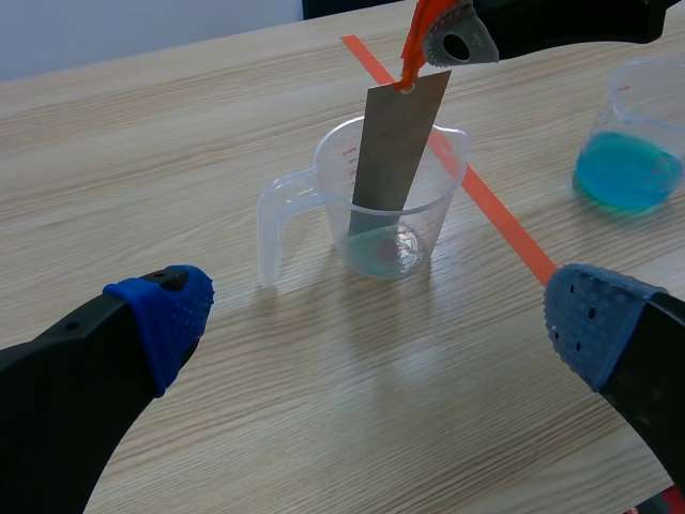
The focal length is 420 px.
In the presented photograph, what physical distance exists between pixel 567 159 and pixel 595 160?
2.09 inches

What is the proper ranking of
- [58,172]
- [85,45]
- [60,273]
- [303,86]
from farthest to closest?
[85,45] > [303,86] > [58,172] > [60,273]

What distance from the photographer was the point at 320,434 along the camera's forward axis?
0.249 m

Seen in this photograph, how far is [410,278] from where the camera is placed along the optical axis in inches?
12.21

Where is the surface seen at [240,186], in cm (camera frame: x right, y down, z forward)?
(-9.1, -6.8, 36.4)

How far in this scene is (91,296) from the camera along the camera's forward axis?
0.303 metres

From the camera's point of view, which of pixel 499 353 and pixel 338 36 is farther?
pixel 338 36

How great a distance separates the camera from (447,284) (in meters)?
0.306

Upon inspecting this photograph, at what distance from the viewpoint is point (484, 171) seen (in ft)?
1.221

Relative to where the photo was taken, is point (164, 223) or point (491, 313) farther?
point (164, 223)

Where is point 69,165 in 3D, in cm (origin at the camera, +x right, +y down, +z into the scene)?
(-25.3, -9.1, 38.1)

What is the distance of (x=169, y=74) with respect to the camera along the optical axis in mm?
462

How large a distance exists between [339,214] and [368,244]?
0.098ft

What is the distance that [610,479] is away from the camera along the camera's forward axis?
9.19 inches

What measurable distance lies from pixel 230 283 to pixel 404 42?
370 mm

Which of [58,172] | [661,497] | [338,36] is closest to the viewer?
[661,497]

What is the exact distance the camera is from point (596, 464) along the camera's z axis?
9.36 inches

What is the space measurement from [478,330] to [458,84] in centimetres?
29.0

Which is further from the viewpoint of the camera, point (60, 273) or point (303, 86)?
point (303, 86)

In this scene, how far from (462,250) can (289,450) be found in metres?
0.189

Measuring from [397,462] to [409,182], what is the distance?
0.580 feet

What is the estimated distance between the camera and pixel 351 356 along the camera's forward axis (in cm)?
27.6

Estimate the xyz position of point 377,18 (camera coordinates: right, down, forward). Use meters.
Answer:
(0.040, -0.313, 0.529)
